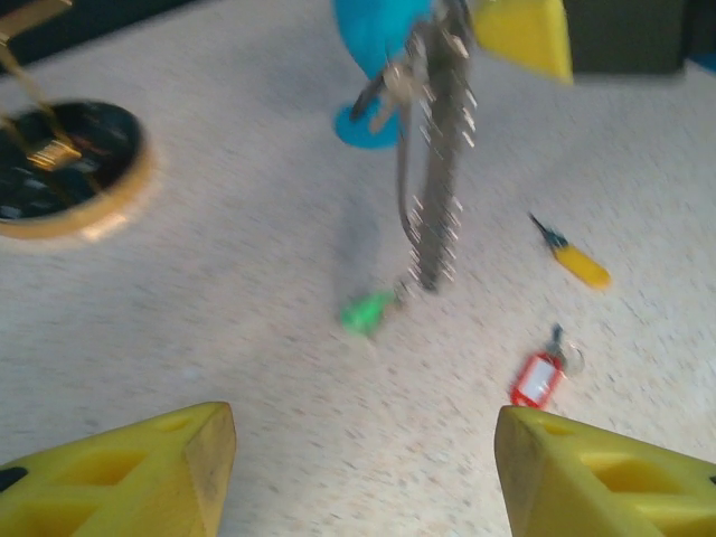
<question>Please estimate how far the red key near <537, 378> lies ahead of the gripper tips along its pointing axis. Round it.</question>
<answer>17 cm</answer>
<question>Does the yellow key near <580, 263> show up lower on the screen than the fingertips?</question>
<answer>No</answer>
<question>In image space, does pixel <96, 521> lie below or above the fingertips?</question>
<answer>Below</answer>
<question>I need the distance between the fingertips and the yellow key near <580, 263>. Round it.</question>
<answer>32 cm</answer>
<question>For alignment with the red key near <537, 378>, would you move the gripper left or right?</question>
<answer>Right</answer>
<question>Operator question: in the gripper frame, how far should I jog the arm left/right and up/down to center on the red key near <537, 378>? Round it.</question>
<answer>12 cm right, 13 cm down</answer>
